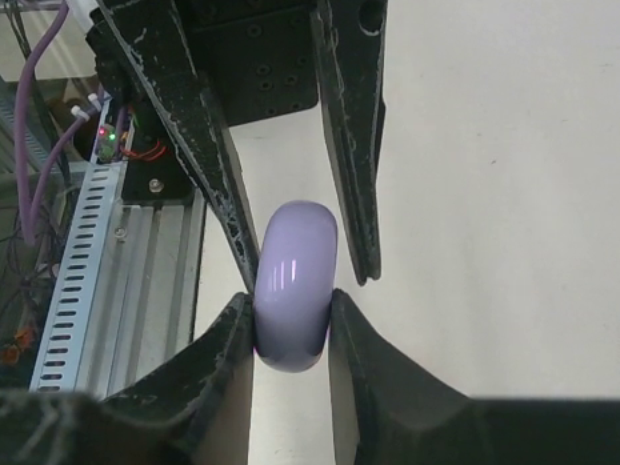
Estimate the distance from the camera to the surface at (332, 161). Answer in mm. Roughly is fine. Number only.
175
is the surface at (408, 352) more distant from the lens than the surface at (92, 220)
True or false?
False
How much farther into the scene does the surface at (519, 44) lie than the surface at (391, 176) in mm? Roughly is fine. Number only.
81
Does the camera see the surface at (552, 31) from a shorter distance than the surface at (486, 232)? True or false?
False
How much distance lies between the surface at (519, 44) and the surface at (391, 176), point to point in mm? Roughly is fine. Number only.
231
